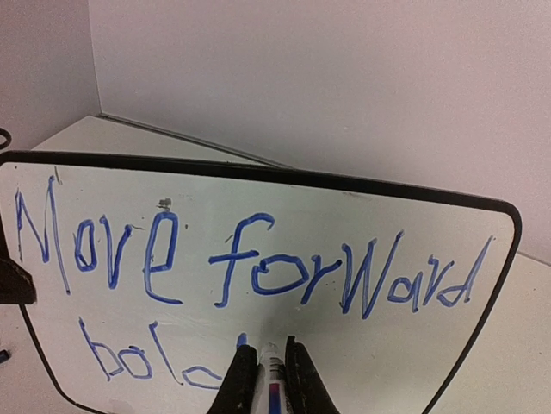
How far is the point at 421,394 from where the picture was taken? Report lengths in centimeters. around 16.3 cm
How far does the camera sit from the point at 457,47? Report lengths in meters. around 0.311 m
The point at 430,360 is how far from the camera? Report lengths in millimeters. around 153 mm
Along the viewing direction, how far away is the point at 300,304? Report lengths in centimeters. around 14.0 cm
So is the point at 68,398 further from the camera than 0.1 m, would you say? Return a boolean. true
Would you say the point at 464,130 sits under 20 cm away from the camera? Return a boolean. false
